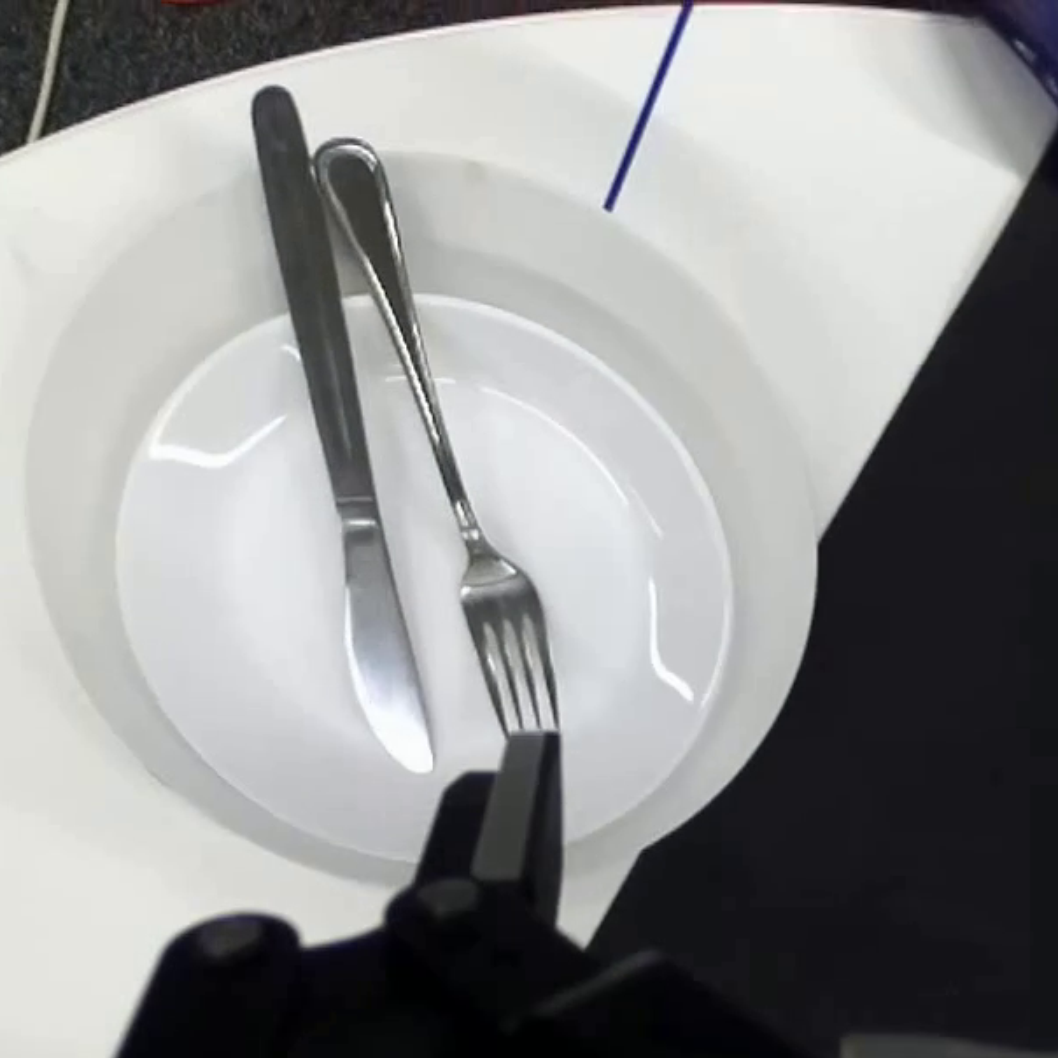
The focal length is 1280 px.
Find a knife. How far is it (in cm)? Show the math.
Location: (389, 689)
Edge pixels: (267, 88), (403, 766)
Apparent size = sqrt((403 - 267)^2 + (766 - 88)^2) = 692 px
Physical size: about 20.6 cm
Distance from the camera = focal length * physical size / apparent size = 1280 * 20.6 / 692 = 38.1 cm
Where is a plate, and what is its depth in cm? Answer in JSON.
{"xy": [591, 496], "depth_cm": 38.6}
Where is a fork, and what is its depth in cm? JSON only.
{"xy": [498, 592], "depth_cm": 39.6}
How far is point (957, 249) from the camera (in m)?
0.36
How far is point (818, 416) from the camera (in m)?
0.39
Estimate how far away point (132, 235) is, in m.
0.37
